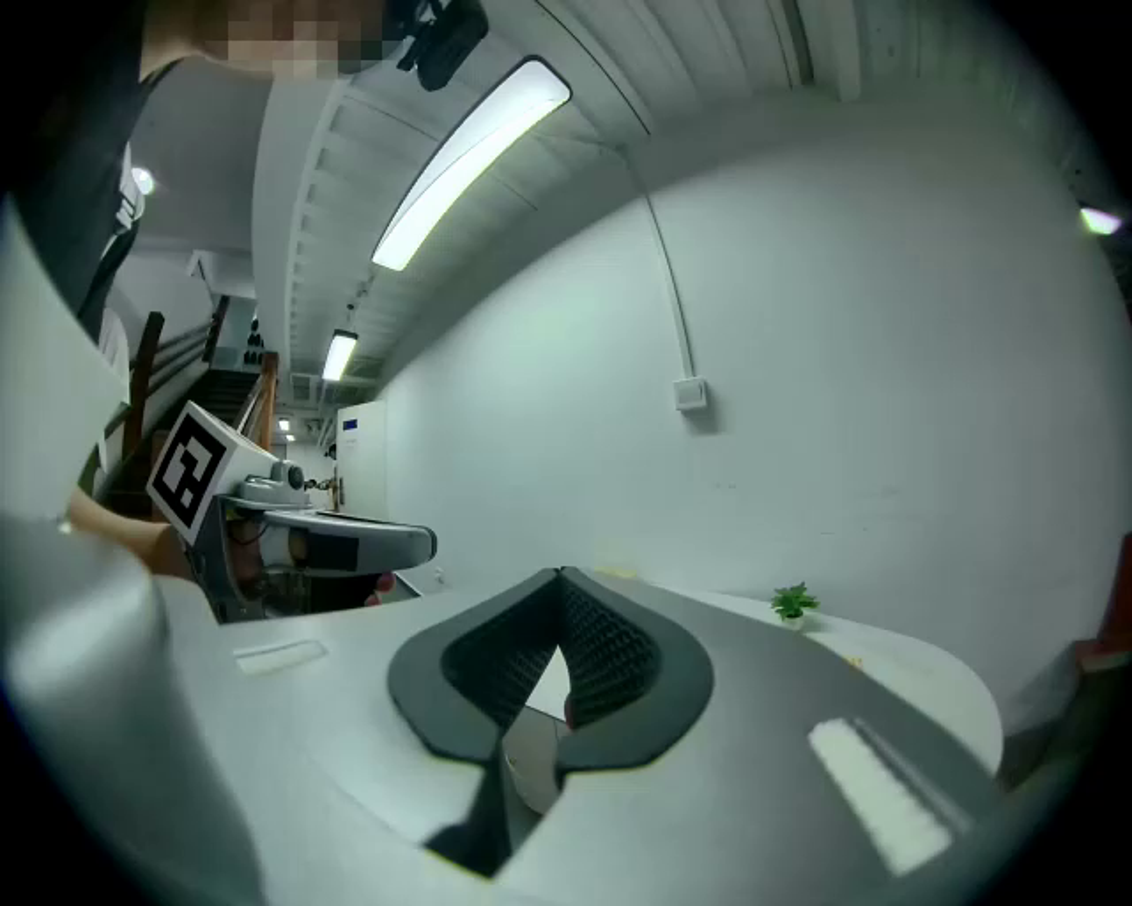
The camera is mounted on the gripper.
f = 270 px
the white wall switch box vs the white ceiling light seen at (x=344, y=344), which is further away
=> The white ceiling light
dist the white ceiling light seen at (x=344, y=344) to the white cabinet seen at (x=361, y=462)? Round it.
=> 155 centimetres
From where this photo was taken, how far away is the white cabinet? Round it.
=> 272 centimetres
